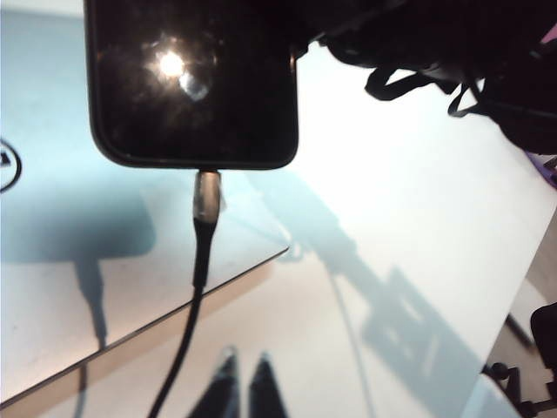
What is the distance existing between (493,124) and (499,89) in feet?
2.635

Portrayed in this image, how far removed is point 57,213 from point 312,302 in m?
0.186

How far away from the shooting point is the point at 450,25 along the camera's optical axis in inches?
7.52

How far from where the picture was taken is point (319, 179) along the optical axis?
15.93 inches

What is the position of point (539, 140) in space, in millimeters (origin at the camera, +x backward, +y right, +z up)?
(-210, 134, 37)

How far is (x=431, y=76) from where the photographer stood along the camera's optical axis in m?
0.214

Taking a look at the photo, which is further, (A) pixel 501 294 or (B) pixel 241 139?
(A) pixel 501 294

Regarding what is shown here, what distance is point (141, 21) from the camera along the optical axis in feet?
0.434

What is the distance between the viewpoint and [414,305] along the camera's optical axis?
0.385 m

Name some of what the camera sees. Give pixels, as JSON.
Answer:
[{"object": "charging cable", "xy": [206, 198]}]

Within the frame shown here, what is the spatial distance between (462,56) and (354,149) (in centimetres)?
27.8

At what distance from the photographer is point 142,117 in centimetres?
13.3

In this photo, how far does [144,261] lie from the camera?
8.89 inches

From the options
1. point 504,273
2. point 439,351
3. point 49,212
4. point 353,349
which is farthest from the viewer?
point 504,273

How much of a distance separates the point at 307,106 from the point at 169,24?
13.53 inches

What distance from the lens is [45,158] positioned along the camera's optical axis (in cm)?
22.3

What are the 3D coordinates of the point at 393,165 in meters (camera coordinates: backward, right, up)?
(-0.522, 0.142, 0.060)

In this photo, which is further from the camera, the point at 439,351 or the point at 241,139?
the point at 439,351
